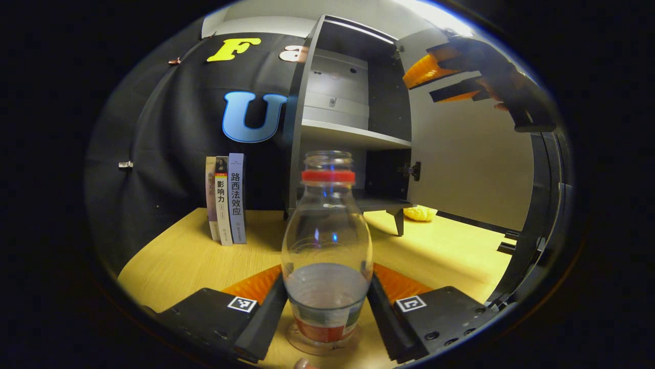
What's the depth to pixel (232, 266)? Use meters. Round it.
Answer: 0.28 m.
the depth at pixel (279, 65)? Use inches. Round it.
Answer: 26 in.
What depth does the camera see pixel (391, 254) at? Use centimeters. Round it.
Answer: 39 cm.
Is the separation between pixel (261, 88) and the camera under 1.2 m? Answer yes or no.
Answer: Yes.
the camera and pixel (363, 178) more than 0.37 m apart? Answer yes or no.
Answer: Yes.
